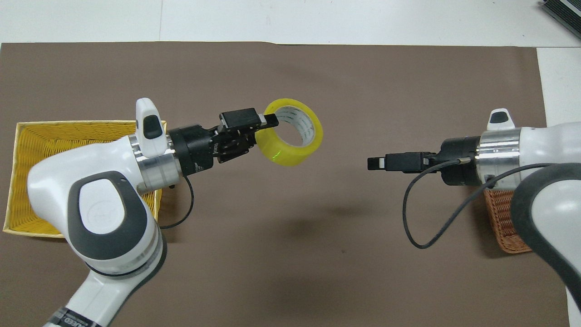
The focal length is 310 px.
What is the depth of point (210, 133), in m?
0.478
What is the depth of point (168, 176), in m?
0.453
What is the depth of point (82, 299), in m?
0.426
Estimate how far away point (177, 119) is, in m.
0.894
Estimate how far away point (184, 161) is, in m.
0.461
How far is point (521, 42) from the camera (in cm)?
94.0
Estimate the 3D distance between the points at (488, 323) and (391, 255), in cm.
30.6
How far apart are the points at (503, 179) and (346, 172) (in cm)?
48.3
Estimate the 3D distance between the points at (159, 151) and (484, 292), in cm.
89.6
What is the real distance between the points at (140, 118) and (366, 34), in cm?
75.4
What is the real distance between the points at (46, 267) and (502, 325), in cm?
122.0
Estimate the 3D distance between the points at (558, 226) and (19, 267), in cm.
112.9
